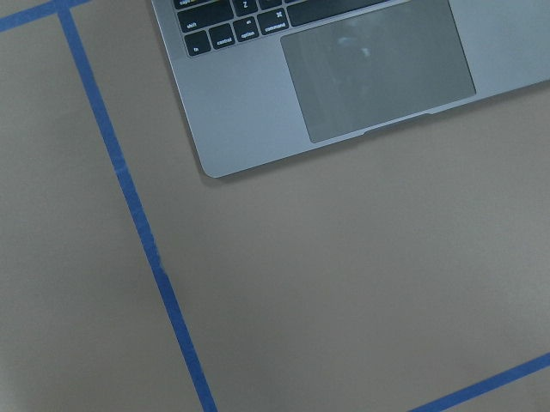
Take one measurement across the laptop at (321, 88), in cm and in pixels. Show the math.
Real size ~ 26.7 cm
Endpoints: (179, 88), (515, 88)
Apparent size = 515 - 179 = 336 px
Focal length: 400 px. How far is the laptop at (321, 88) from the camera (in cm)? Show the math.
Distance from the camera = focal length * real size / apparent size = 400 * 26.7 / 336 = 31.8 cm
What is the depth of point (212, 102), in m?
0.31
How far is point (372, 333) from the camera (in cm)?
31.6
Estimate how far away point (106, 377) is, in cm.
30.3
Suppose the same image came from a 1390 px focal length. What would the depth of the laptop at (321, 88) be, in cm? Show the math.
Distance from the camera = focal length * real size / apparent size = 1390 * 26.7 / 336 = 110.5 cm
